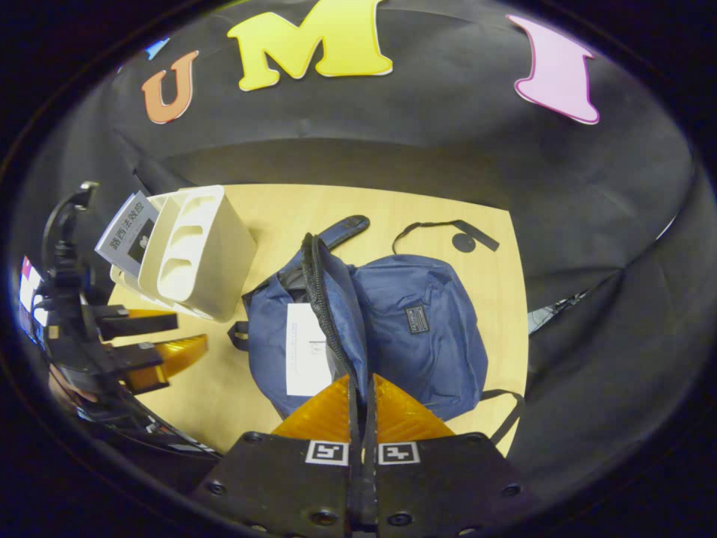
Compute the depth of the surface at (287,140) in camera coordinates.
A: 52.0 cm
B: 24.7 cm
A
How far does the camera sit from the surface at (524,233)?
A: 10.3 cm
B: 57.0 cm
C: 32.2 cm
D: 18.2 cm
B
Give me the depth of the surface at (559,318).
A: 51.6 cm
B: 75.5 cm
B
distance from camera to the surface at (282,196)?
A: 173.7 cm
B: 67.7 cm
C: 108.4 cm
B
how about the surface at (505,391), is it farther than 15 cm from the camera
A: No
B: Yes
B
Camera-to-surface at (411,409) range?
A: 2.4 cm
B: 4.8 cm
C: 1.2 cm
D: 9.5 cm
D
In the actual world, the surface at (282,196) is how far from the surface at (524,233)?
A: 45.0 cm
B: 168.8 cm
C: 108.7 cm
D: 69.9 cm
D
